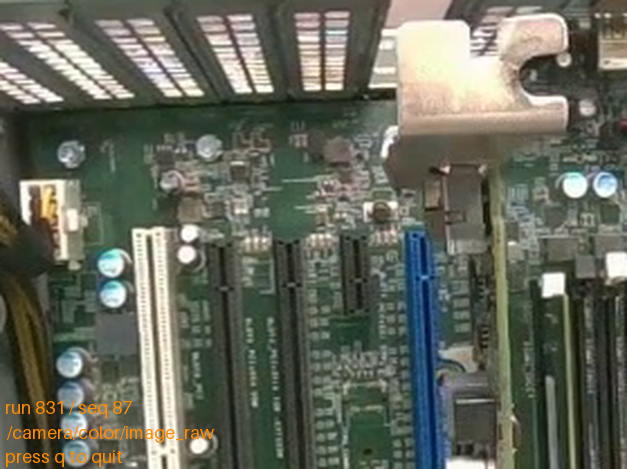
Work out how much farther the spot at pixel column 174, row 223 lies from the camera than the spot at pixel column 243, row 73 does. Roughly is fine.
4 cm
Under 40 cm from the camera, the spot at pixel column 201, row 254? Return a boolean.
true
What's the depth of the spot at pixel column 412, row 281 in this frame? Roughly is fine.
27 cm
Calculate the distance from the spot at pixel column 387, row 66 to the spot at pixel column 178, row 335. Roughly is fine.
10 cm
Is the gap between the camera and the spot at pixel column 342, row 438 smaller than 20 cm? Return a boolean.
false
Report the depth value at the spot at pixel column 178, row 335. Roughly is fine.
28 cm
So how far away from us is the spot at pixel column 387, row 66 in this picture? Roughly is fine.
25 cm
